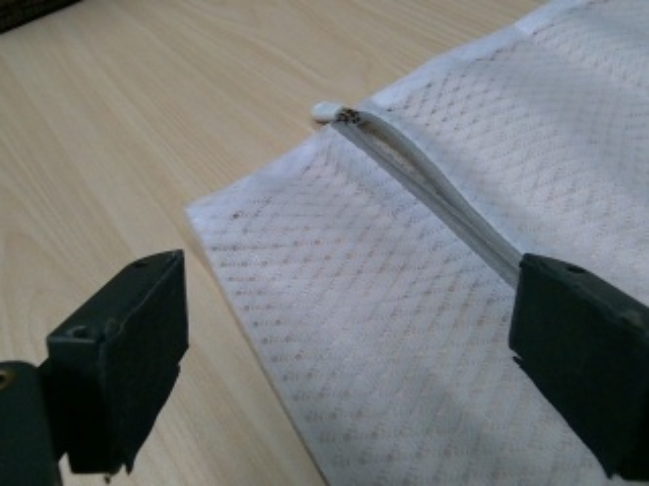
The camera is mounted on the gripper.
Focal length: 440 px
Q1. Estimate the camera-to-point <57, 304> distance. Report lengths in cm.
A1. 15.7 cm

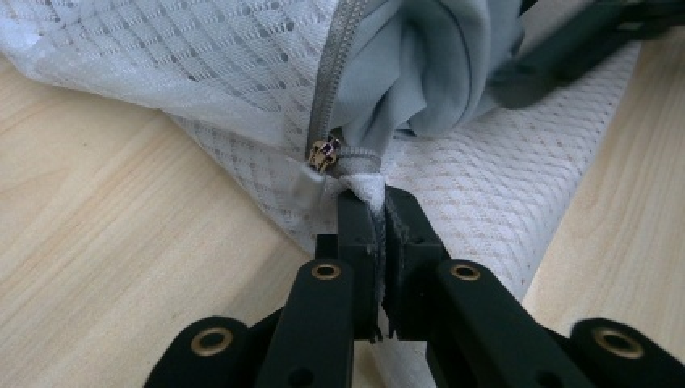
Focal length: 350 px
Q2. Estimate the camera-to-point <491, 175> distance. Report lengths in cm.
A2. 12.4 cm

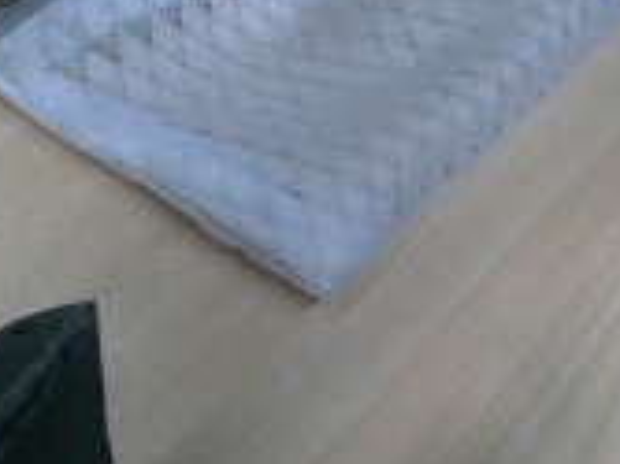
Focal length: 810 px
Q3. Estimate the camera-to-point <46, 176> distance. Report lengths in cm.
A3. 14.2 cm

